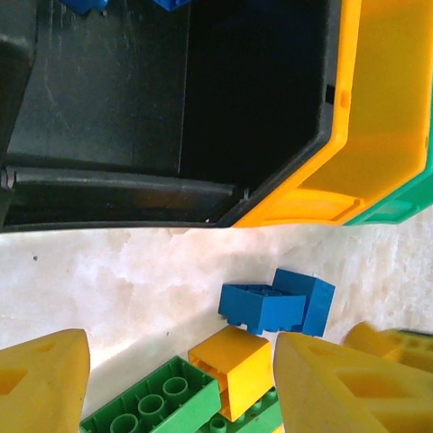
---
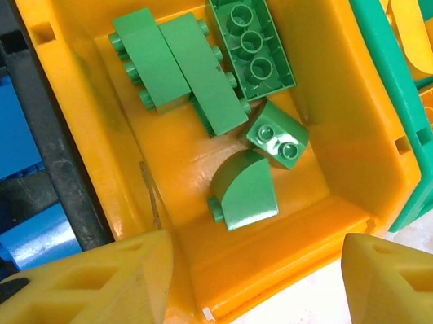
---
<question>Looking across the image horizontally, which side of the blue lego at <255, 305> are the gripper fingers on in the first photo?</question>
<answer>left</answer>
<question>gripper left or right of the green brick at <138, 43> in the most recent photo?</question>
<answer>right</answer>
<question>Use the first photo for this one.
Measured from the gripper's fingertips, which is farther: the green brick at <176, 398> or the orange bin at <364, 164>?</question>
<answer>orange bin</answer>
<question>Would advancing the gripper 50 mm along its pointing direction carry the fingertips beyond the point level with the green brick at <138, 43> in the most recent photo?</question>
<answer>no</answer>
